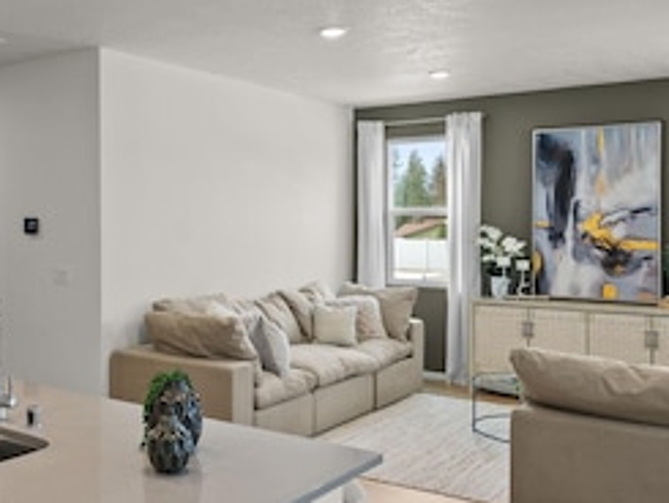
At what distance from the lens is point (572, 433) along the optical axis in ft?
13.0

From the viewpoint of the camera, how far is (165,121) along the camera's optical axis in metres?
5.81

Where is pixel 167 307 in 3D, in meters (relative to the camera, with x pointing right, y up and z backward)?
(-1.05, -0.35, -5.65)

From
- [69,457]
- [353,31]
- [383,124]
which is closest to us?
[69,457]

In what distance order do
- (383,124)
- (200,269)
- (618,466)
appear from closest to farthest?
(618,466)
(200,269)
(383,124)

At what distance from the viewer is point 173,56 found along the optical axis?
5.55 m

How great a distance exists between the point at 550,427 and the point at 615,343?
2917 mm

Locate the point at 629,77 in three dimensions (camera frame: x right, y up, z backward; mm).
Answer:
(2053, 1254, -7016)

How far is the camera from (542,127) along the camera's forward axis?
7563mm

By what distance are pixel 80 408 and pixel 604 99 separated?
554cm

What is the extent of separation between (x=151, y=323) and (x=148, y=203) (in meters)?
0.76

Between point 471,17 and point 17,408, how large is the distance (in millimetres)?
3151

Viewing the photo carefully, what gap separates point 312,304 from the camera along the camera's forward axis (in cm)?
693

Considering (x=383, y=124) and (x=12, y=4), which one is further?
(x=383, y=124)

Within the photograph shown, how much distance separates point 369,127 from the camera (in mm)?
8238

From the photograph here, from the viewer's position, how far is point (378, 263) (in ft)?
27.0

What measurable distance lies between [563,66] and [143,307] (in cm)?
322

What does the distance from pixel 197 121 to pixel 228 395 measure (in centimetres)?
205

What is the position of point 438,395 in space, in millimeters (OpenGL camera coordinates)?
(750, -1095, -7343)

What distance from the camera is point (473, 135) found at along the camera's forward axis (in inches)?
305

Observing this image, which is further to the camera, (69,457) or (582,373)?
(582,373)

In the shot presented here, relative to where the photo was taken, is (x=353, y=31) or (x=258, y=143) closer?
(x=353, y=31)

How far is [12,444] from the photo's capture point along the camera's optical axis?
252 centimetres
